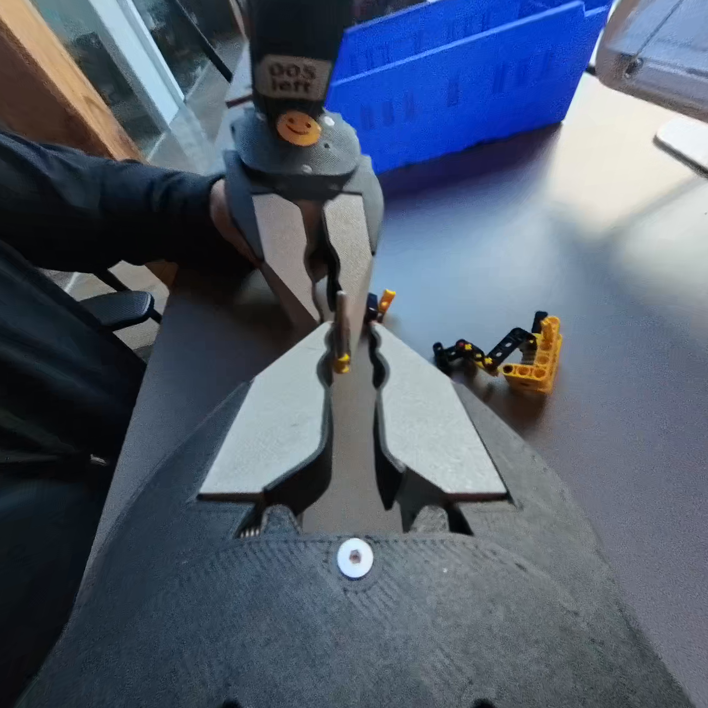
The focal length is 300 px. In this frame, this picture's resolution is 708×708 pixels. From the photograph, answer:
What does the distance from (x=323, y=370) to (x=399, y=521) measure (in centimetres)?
11.4

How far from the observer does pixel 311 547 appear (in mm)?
51

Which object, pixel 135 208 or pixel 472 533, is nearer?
pixel 472 533

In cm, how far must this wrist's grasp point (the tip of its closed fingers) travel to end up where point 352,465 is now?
9.3

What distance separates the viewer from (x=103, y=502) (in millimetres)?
273

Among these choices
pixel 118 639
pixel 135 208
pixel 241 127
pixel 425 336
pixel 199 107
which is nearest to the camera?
pixel 118 639

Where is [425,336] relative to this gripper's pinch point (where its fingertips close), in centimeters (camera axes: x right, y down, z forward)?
(5.6, 0.0, 7.8)

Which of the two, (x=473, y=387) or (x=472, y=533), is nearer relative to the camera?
(x=472, y=533)

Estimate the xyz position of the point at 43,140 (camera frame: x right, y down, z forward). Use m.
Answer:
(-0.787, -0.541, 0.752)

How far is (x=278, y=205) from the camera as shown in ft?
0.543

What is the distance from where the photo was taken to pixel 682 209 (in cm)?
24.2

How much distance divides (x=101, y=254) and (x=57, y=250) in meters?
0.037

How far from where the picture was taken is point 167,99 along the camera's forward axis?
12.669 ft

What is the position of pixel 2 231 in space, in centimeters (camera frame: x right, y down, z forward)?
(-33.0, -11.5, 27.9)

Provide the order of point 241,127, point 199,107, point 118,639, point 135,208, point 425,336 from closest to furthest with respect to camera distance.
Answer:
point 118,639
point 241,127
point 425,336
point 135,208
point 199,107

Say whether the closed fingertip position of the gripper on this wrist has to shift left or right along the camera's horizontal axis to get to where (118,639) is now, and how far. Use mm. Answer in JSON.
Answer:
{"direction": "left", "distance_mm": 32}

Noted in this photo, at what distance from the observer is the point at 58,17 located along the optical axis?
116.61 inches

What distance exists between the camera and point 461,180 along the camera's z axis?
1.098ft

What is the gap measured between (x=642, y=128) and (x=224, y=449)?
48.6 cm

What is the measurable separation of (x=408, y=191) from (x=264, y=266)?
0.262m

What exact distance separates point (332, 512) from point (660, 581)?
0.510ft

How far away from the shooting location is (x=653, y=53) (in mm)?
228

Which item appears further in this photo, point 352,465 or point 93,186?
point 93,186

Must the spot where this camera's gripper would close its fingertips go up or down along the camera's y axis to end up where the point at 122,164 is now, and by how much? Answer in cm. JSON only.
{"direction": "up", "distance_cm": 19.5}

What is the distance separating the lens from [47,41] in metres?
0.699

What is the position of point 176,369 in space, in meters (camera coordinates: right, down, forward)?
(-0.163, 0.014, 0.273)

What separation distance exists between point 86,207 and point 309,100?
29.0 cm
